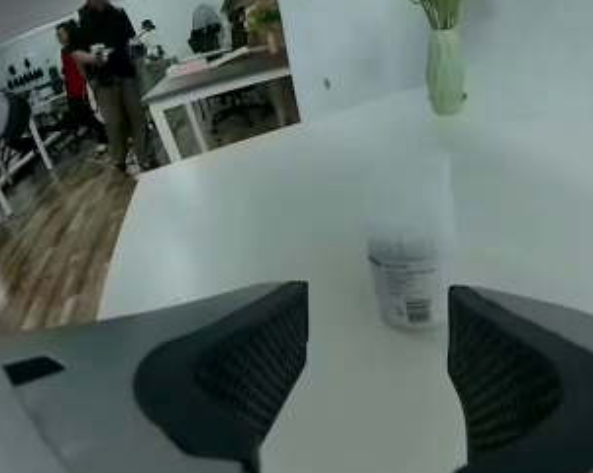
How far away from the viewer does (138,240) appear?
32.0 centimetres

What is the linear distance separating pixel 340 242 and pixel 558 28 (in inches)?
16.24

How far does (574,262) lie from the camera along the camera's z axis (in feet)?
0.49

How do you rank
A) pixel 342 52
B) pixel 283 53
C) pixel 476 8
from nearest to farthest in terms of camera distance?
pixel 476 8
pixel 342 52
pixel 283 53

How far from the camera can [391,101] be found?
1.522 feet

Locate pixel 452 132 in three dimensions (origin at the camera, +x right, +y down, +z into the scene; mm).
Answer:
(197, -127, 326)

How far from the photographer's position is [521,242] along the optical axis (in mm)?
181

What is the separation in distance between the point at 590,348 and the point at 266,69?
145.6 centimetres

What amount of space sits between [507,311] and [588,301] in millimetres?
135

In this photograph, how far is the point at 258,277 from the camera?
0.24m

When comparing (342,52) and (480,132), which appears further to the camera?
(342,52)

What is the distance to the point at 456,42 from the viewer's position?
29.8 cm

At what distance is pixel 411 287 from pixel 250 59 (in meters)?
1.78

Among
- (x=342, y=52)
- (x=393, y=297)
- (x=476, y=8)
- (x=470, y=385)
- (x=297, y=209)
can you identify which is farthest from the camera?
(x=342, y=52)

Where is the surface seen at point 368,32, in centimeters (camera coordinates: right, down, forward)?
(16.6, -52.3, 63.1)

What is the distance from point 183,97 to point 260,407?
139.2 centimetres

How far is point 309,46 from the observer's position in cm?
70.0

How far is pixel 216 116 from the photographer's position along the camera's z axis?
3.50 m

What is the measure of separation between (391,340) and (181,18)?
6.24 m

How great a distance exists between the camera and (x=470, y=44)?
0.39 m

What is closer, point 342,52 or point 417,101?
point 417,101

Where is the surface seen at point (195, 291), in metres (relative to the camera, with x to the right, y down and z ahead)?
(-0.079, 0.044, 0.245)

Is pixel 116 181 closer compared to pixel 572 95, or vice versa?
pixel 572 95
